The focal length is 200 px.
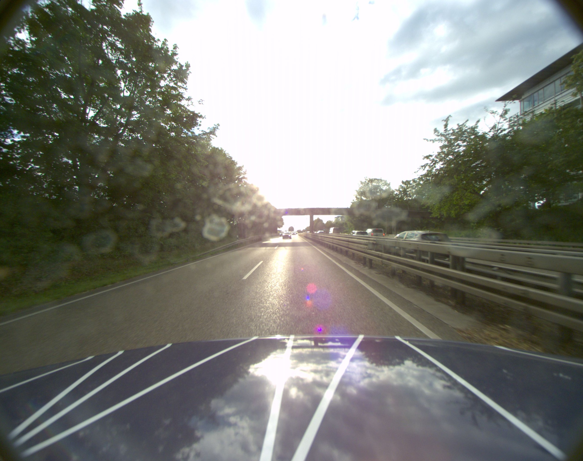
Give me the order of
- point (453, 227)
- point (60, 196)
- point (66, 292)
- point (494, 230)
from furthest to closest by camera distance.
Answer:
point (453, 227), point (494, 230), point (60, 196), point (66, 292)

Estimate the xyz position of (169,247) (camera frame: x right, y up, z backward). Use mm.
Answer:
(-9735, -1132, -16162)

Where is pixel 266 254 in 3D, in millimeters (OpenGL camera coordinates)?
(-1874, -1541, -14925)

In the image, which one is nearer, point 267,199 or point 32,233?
point 32,233

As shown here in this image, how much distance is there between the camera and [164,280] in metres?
7.46

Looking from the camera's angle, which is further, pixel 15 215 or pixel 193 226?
pixel 193 226

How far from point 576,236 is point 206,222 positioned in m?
31.5

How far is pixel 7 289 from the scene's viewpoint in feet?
21.8

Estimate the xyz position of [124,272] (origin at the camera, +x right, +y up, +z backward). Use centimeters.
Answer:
(-833, -198, -1012)

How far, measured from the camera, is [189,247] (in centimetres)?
1901

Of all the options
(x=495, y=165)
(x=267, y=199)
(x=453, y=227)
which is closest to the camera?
(x=495, y=165)

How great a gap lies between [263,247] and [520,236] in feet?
71.6

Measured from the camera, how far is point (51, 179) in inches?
377

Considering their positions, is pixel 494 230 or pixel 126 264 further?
pixel 494 230

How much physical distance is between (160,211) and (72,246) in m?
6.11

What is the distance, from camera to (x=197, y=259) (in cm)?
1280

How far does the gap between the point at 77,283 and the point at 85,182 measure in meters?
6.24

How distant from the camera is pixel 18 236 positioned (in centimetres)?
804

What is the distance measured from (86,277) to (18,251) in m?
2.27

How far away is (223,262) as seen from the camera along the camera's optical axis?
37.5 ft

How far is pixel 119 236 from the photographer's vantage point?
11567 mm

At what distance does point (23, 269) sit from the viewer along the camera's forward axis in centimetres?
754

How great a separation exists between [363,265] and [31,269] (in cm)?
1294
